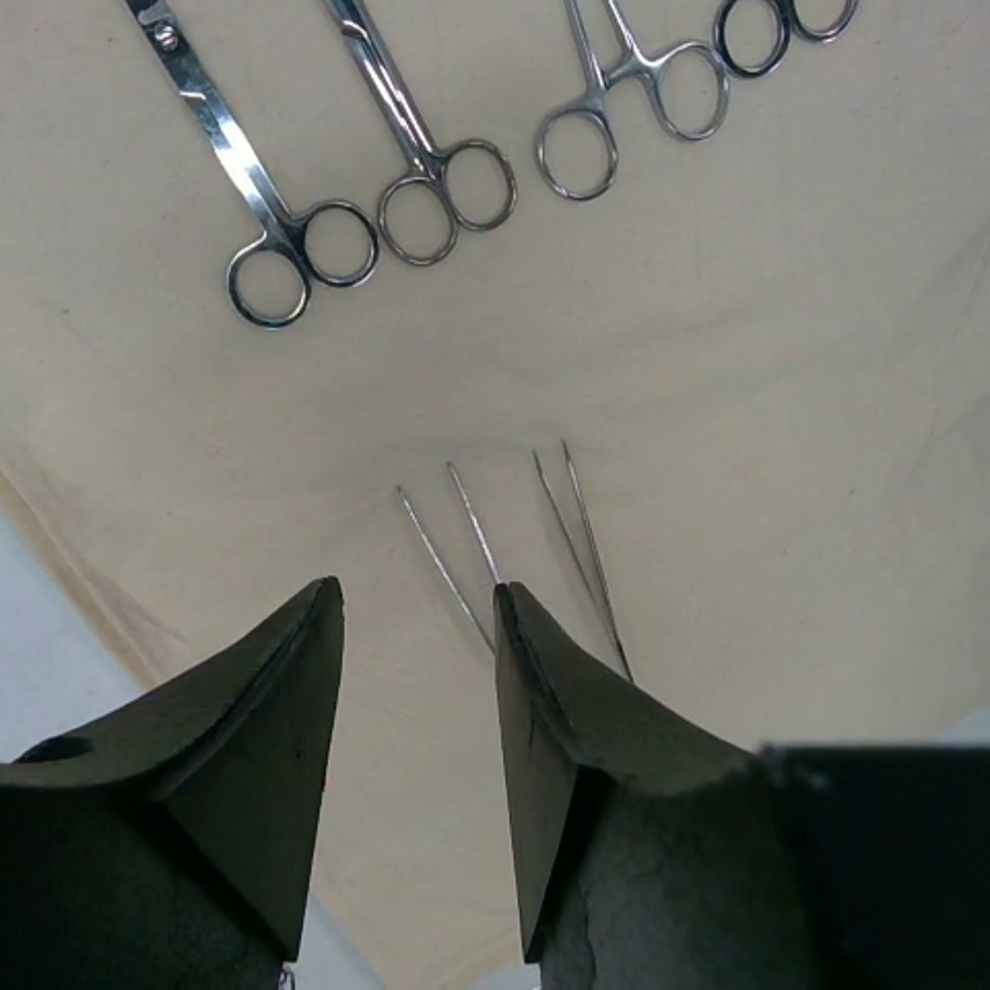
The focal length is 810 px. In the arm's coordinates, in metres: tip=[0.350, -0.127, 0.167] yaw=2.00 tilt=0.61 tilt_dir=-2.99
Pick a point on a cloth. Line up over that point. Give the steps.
Cloth: pixel (815, 349)
Where the gripper would land: (359, 427)
Error right in the picture: about 0.176 m
Error up in the picture: about 0.026 m
Picture right, in the arm's axes = (cos(yaw), sin(yaw)) = (cos(2.00), sin(2.00)) = (-0.416, 0.909)
Picture up, in the arm's axes = (-sin(yaw), cos(yaw)) = (-0.909, -0.416)
Move = error right * picture right + error up * picture up = 0.176 * (-0.416, 0.909) + 0.026 * (-0.909, -0.416) = (-0.097, 0.149) m
Goal = tip + move = (0.350, -0.127) + (-0.097, 0.149) = (0.253, 0.022) m
Distance to move = sqrt((-0.097)^2 + 0.149^2) = 0.178 m
Lined up already (within 0.02 m)? 0.178 >= 0.02, so no
